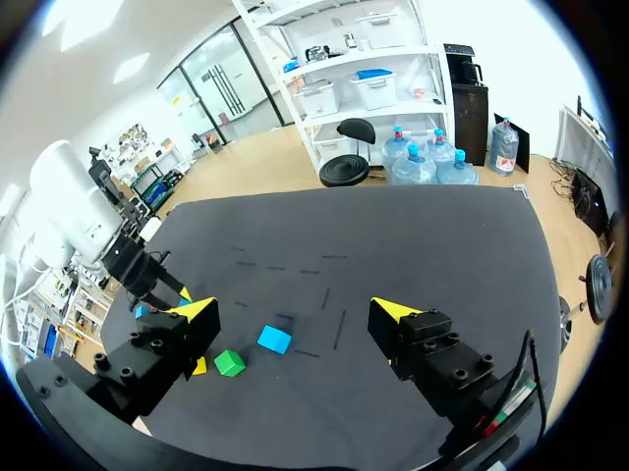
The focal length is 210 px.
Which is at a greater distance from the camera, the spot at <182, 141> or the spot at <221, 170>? the spot at <182, 141>
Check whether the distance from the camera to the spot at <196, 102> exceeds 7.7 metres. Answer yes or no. no
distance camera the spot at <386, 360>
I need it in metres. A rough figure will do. 0.2 metres
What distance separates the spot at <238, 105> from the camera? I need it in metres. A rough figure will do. 3.2 metres
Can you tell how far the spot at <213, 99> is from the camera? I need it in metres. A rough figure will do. 3.2 metres
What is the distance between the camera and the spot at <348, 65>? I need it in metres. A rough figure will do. 1.2 metres
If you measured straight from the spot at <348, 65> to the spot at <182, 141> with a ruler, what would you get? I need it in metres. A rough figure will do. 4.3 metres
